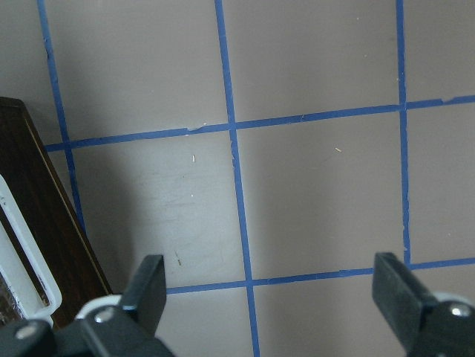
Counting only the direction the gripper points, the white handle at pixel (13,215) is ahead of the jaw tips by 17.5 cm.
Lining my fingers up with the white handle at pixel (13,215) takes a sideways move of 24.3 cm left.
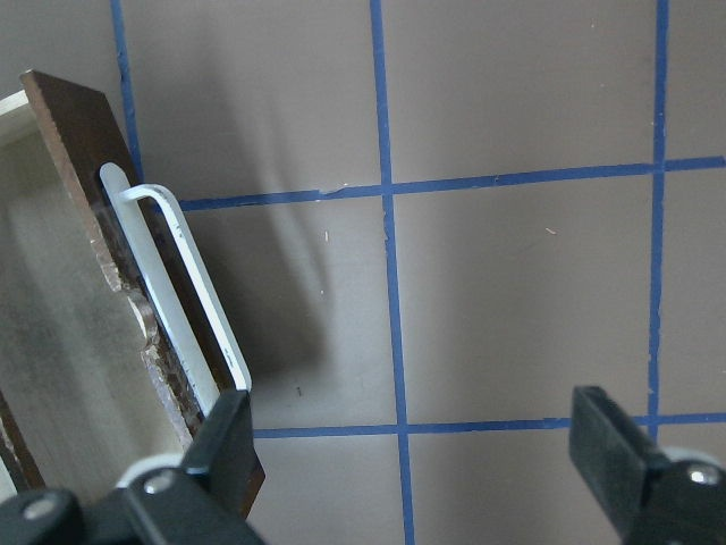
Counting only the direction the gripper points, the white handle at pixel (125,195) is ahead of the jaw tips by 19.7 cm.
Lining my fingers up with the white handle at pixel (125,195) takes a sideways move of 17.7 cm left.
